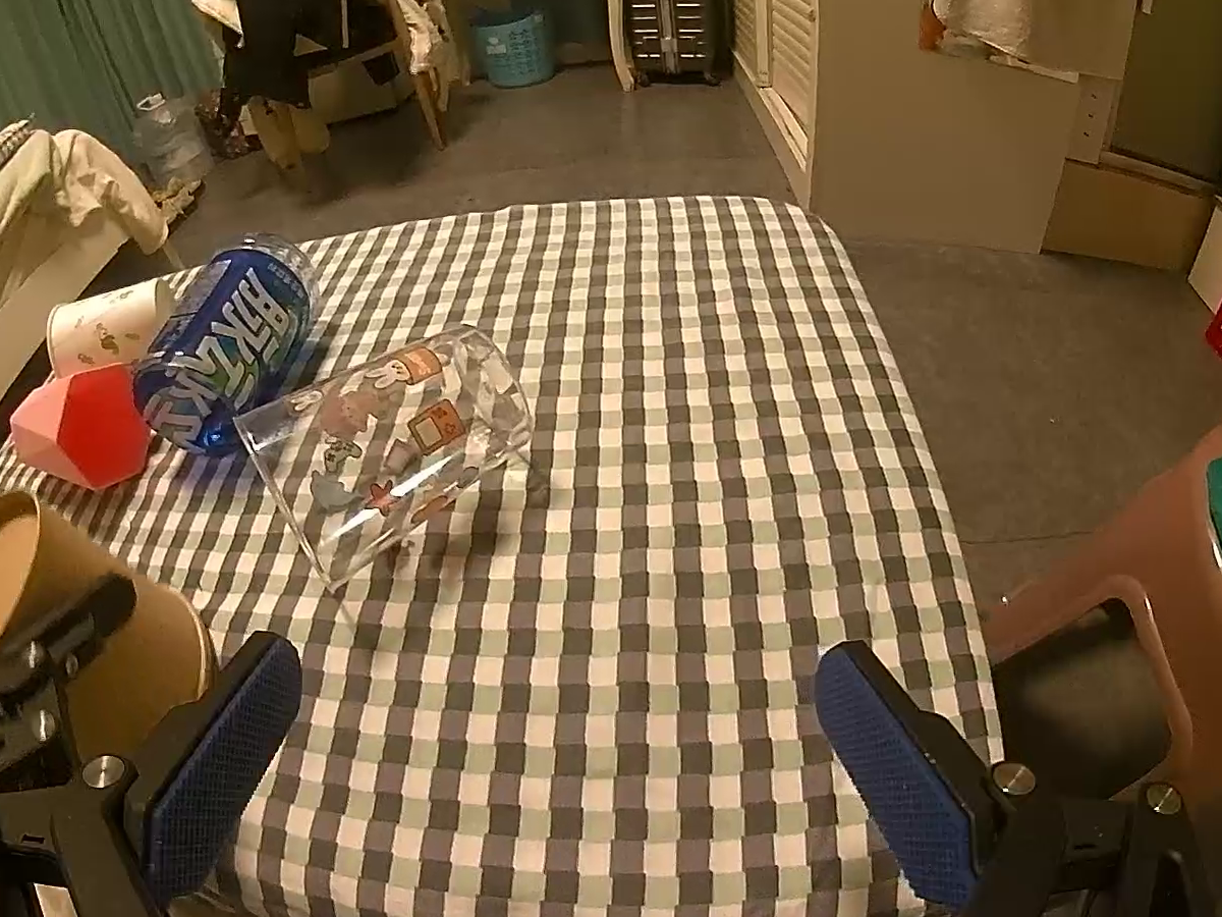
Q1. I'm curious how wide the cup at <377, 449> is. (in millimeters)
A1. approximately 57 mm

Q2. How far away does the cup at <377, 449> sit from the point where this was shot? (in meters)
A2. approximately 0.195 m

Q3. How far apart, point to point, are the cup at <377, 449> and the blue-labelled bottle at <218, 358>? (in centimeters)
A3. approximately 11.5 cm

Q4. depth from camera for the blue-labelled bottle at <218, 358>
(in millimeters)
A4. approximately 247 mm

